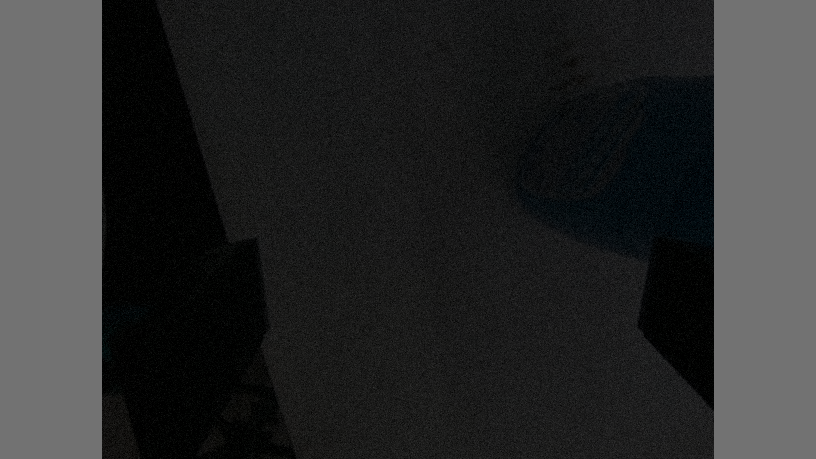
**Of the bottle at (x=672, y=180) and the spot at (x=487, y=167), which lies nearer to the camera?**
bottle at (x=672, y=180)

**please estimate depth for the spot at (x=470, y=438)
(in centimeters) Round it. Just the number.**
30

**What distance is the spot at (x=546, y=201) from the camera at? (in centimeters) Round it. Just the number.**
21

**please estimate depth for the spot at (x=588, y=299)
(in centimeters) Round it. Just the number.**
29

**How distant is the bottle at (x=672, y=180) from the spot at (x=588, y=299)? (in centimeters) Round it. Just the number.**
18

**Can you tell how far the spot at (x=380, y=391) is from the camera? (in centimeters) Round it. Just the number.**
29

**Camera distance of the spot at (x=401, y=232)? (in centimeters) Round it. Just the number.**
27

